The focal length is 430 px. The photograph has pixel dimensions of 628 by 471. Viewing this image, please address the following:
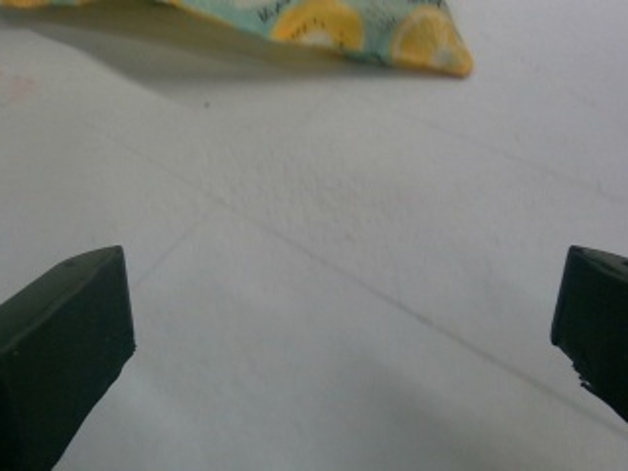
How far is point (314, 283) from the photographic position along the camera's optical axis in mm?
162

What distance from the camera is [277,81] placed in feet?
0.752

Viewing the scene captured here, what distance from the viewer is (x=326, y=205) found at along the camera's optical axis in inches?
7.16

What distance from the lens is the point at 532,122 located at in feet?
0.681

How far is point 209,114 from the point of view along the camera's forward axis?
0.217 m

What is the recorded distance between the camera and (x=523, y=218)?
0.176m

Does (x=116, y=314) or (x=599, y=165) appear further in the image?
(x=599, y=165)

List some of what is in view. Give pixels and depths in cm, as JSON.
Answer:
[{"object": "bag", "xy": [358, 28], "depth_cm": 22.0}]

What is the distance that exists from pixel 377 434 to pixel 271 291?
0.201 feet

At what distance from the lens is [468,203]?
181 mm

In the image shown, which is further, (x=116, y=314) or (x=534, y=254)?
(x=534, y=254)

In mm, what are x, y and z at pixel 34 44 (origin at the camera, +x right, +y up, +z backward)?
(-176, 121, -261)

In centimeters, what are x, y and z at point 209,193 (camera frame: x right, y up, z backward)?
(-4.6, 1.8, -18.6)

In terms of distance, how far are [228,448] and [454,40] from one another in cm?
21.7

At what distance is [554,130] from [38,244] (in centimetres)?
23.8

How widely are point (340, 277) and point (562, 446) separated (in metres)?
0.086

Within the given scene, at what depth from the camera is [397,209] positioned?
0.180 meters

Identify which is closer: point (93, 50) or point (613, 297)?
point (613, 297)
